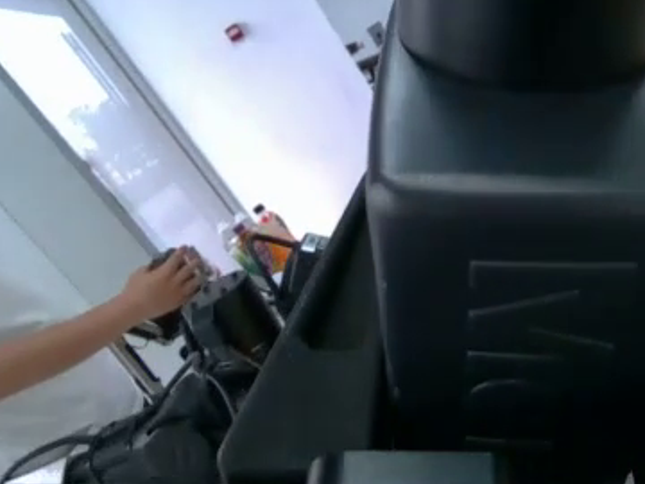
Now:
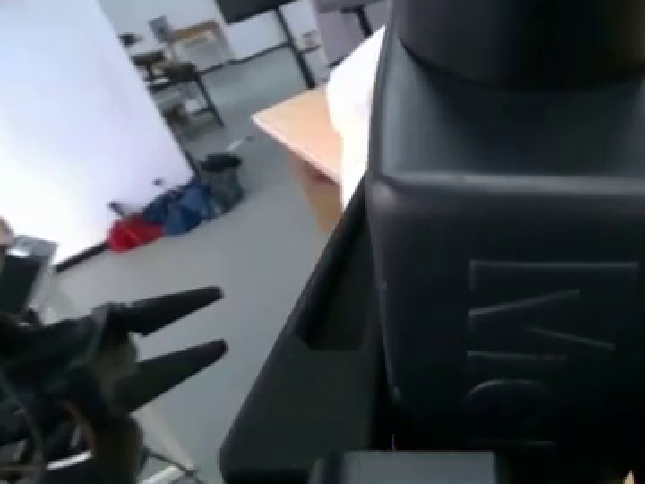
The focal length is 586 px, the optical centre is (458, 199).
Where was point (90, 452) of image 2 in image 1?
hidden
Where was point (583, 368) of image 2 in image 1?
on the gripper
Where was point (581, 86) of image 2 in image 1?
on the gripper
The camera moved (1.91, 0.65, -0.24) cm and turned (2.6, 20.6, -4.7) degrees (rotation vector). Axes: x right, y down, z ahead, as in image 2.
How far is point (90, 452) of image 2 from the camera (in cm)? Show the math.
Same point in image 1: hidden, so can't triangulate
Depth by eye ≈ 38.3 cm
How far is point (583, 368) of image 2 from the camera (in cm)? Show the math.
Same point in image 1: it moves with the camera, so can't triangulate
Depth by eye ≈ 6.9 cm
